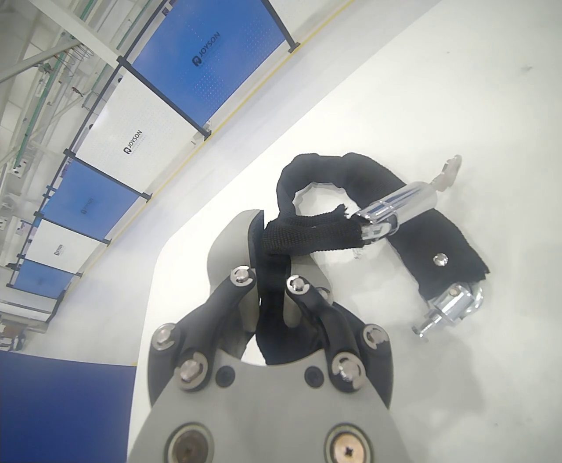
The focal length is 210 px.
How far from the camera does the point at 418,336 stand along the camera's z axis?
117 mm

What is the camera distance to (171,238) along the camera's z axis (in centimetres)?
40.7

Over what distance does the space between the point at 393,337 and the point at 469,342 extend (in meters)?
0.04

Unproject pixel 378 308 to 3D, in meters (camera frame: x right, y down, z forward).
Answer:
(0.070, 0.051, 0.136)

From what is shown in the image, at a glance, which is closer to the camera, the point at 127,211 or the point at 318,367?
the point at 318,367

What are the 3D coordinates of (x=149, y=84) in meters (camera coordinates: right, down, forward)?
(-1.352, -1.614, 2.202)

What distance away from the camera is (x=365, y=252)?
159 millimetres

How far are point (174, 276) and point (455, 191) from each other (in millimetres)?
357

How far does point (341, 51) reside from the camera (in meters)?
1.58

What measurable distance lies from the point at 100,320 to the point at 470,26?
10.188 ft

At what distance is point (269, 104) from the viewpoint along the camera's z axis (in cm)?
194.7

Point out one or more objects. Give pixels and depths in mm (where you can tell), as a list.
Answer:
- chain lock (315, 169)
- small silver key (449, 171): 137 mm

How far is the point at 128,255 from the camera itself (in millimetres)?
2536

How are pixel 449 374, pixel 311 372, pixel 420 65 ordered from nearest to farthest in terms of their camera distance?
1. pixel 311 372
2. pixel 449 374
3. pixel 420 65

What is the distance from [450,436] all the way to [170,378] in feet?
0.43

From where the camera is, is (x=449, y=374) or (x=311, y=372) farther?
(x=449, y=374)

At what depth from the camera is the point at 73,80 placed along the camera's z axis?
3.44 m

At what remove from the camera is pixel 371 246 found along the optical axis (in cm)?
15.8
